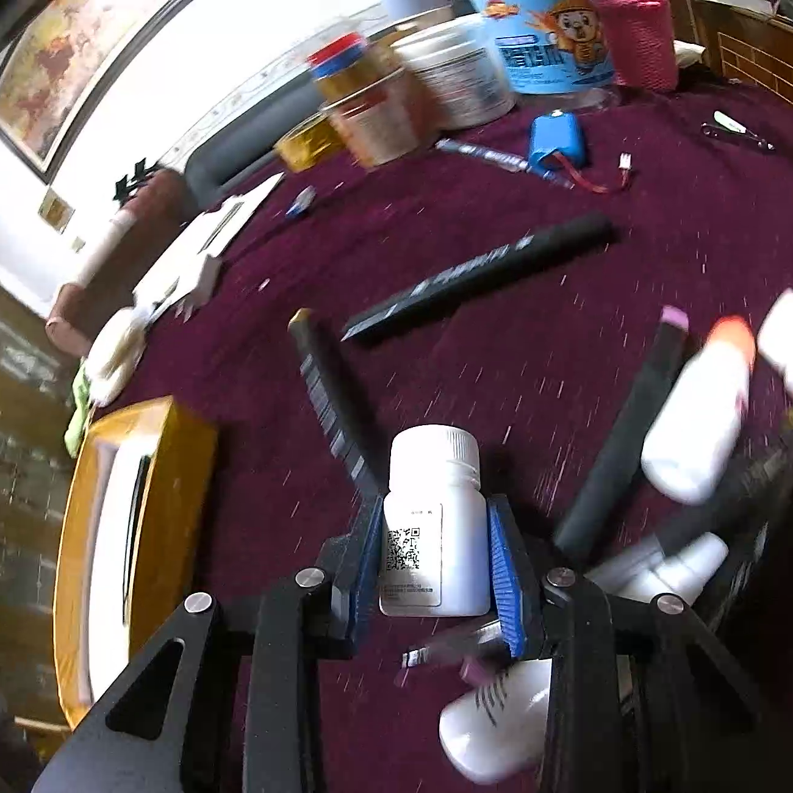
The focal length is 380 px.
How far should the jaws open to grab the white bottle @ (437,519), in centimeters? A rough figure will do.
3 centimeters

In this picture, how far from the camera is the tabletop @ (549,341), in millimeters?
146 millimeters

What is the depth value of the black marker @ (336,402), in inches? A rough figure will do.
6 inches

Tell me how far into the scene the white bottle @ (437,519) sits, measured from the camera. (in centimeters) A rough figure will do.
10 centimeters

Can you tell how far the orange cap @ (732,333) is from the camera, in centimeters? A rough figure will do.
10 centimeters

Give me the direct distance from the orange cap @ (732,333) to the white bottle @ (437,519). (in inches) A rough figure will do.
5 inches

